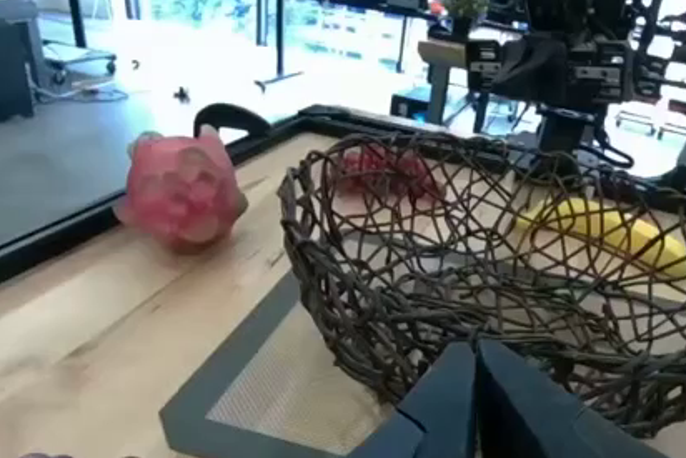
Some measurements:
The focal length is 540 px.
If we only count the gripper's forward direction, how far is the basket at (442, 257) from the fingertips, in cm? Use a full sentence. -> To be level with the basket, the gripper must still advance 37.7 cm.
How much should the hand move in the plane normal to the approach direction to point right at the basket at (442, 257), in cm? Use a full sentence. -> The in-plane displacement from the gripper axis to the basket at (442, 257) amounts to 0.6 cm to the right and 10.2 cm down.
